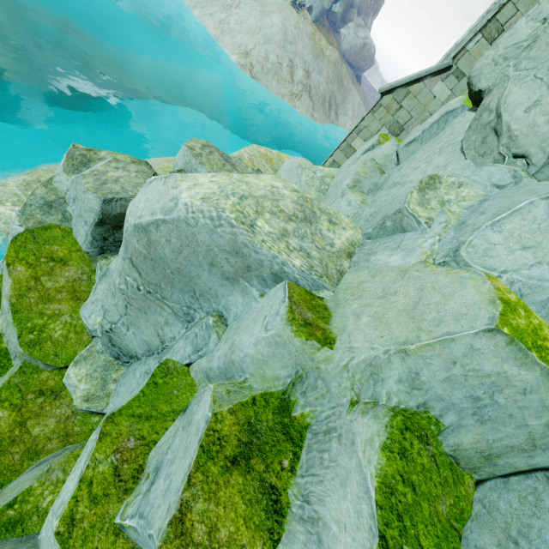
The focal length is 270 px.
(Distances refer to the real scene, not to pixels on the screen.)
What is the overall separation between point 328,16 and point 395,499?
4806 cm

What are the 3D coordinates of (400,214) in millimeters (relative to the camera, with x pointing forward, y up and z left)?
(3479, 766, -1593)

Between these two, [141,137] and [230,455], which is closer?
[230,455]

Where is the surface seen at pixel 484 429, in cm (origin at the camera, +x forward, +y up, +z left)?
(210, -118, -160)

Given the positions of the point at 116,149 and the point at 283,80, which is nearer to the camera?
the point at 116,149

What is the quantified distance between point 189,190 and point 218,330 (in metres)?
1.80

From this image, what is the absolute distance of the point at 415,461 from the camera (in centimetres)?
203

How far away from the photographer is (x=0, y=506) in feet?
13.3

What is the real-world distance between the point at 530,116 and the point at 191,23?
37689 millimetres

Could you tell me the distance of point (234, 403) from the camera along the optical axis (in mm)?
2582

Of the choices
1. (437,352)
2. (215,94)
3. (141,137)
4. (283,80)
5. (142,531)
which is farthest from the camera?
(283,80)

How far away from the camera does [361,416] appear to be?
7.47 ft

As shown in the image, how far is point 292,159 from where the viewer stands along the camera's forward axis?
12156 mm

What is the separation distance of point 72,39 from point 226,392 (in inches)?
1265

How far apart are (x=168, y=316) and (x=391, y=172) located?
5.94 m

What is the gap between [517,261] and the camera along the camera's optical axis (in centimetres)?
257

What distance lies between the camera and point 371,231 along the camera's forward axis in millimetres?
3975

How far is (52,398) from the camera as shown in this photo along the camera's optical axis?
5.34 metres

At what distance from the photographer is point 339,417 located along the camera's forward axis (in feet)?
7.95

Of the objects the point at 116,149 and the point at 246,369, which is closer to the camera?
the point at 246,369

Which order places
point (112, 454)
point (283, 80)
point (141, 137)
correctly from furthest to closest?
point (283, 80) → point (141, 137) → point (112, 454)

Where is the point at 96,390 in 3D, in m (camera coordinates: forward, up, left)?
(5.49, -2.33, 3.56)

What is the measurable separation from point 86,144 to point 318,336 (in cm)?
1627
